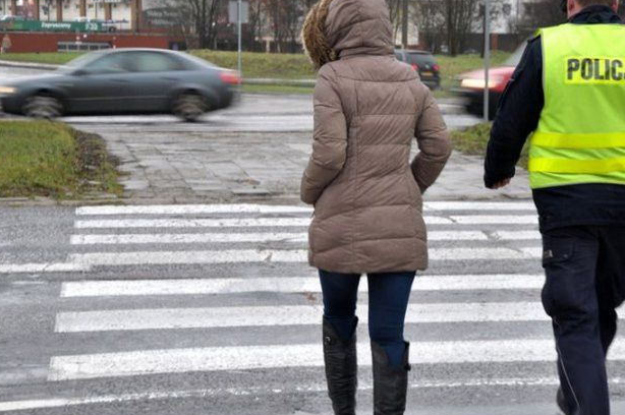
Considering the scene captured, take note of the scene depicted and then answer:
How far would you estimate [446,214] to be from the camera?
38.5ft

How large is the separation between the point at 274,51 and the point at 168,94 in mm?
52245

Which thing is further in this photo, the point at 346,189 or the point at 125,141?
the point at 125,141

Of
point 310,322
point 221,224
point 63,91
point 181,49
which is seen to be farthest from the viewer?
point 181,49

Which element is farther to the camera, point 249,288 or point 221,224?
point 221,224

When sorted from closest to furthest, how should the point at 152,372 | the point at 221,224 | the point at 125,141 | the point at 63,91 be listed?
the point at 152,372 → the point at 221,224 → the point at 125,141 → the point at 63,91

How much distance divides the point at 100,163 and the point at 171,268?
676 cm

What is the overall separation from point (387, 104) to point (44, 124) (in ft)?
51.8

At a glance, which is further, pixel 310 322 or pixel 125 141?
pixel 125 141

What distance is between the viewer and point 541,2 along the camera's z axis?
7473 centimetres

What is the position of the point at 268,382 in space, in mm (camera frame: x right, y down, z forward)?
(-215, 856, 5816)

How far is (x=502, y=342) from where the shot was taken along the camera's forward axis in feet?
21.8

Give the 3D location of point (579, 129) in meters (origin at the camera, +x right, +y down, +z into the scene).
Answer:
(0.99, -0.29, 4.38)

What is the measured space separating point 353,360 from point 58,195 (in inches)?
319

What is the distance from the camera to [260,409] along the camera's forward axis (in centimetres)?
540

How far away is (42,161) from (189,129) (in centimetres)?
751

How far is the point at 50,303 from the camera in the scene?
25.1 feet

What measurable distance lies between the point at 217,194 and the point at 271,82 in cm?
3107

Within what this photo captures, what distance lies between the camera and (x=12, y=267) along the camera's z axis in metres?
8.83

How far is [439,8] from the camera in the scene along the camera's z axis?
2799 inches

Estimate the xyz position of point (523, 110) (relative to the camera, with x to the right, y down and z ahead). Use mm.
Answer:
(799, -368, 4458)

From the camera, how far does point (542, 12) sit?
71.6 m

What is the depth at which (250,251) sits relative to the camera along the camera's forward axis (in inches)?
374
